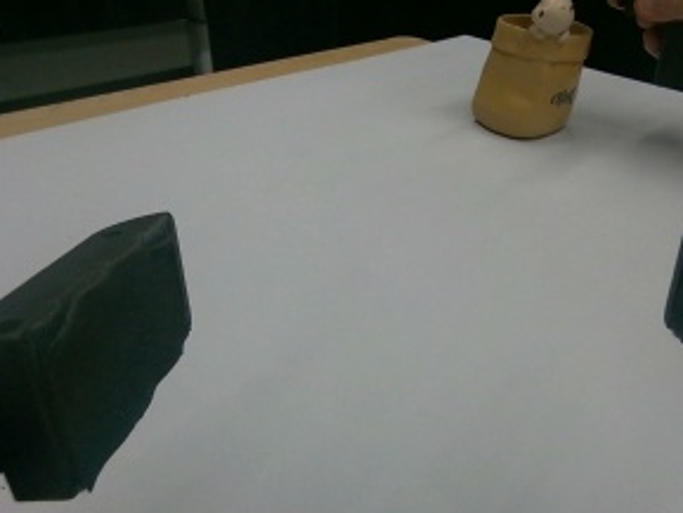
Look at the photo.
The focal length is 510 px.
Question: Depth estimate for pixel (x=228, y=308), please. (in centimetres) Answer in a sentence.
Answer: Pixel (x=228, y=308) appears at a camera distance of 23.0 centimetres.

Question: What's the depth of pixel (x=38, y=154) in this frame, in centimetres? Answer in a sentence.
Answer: The depth of pixel (x=38, y=154) is 34.3 centimetres.

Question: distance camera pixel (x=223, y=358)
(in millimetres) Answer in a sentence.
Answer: In camera coordinates, pixel (x=223, y=358) has a depth of 207 millimetres.

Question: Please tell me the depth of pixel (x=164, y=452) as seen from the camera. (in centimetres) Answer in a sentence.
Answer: In this image, the depth of pixel (x=164, y=452) is roughly 17.2 centimetres.

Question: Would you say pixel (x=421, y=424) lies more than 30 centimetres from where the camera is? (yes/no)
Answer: no

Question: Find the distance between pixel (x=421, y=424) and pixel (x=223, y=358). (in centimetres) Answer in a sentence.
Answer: Measured in 3D, the distance from pixel (x=421, y=424) to pixel (x=223, y=358) is 8.1 centimetres.

